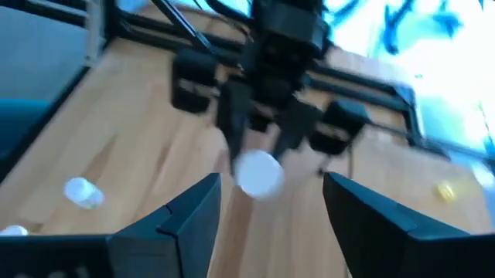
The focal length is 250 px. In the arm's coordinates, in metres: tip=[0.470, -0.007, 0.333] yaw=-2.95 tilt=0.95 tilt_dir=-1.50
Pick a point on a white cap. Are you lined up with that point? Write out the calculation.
White cap: at (258, 177)
Where the gripper would land, going straight down: (224, 267)
Gap right in the image ≈ 0.004 m
Gap up in the image ≈ 0.029 m
Image right, in the arm's axes = (cos(yaw), sin(yaw)) = (cos(-2.95), sin(-2.95)) = (-0.982, -0.190)
Image up, in the arm's axes = (-sin(yaw), cos(yaw)) = (0.190, -0.982)
Move = gap right × image right + gap up × image up = 0.004 × (-0.982, -0.190) + 0.029 × (0.190, -0.982) = (0.002, -0.029) m
Target = tip + move = (0.470, -0.007) + (0.002, -0.029) = (0.472, -0.036) m
Distance to move = √(0.002² + (-0.029)²) = 0.029 m
Lined up (within 0.02 m)? 0.029 ≥ 0.02, so no
